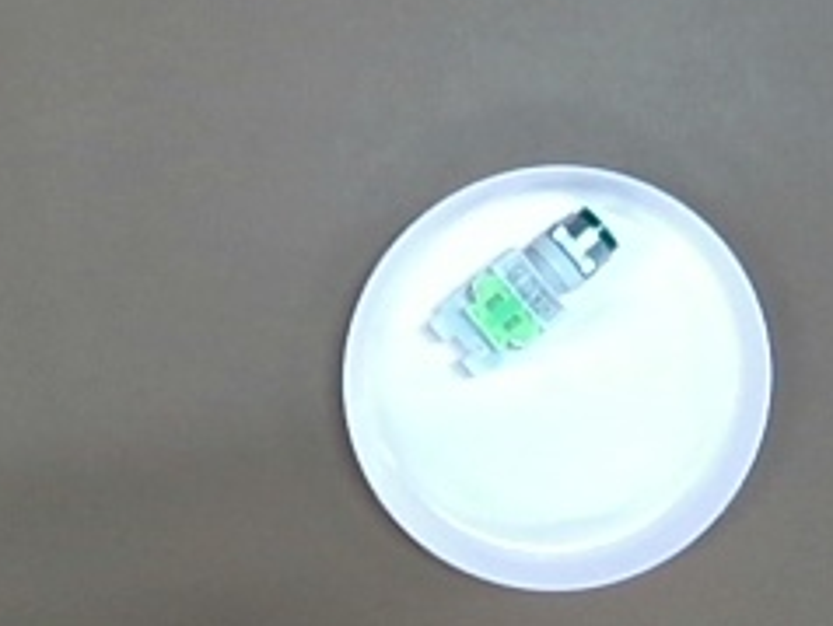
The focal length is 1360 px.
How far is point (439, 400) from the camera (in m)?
0.602
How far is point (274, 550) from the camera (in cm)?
61.3
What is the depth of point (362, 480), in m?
0.608
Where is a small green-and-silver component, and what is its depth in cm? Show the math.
Location: (502, 306)
Endpoints: (457, 344), (608, 231)
Size in pixels = √((608 − 457)² + (344 − 231)²) = 189 px
Actual size ≈ 7.9 cm
Distance from the camera = focal length × actual size / size in pixels = 1360 × 7.9 / 189 = 56.8 cm
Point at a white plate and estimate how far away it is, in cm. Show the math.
Location: (565, 470)
Endpoints: (344, 379), (771, 379)
Size in pixels = 771 − 344 = 427 px
Actual size ≈ 18.5 cm
Distance from the camera = focal length × actual size / size in pixels = 1360 × 18.5 / 427 = 58.9 cm
